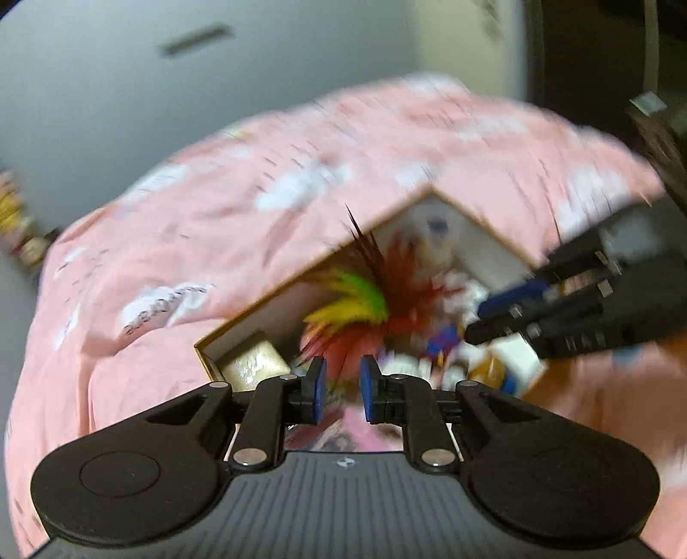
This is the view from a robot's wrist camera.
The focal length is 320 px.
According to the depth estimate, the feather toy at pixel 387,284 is 30.6 centimeters from the camera.
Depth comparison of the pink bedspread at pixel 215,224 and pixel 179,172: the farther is pixel 179,172.
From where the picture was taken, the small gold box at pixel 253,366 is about 27.8 centimeters away.
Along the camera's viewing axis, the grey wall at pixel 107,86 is 116.7 centimeters out.
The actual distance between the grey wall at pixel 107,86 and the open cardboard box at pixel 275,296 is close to 194.6 centimeters.
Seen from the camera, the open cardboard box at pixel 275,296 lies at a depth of 28.5 centimeters.
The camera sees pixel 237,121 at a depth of 175.5 centimeters.
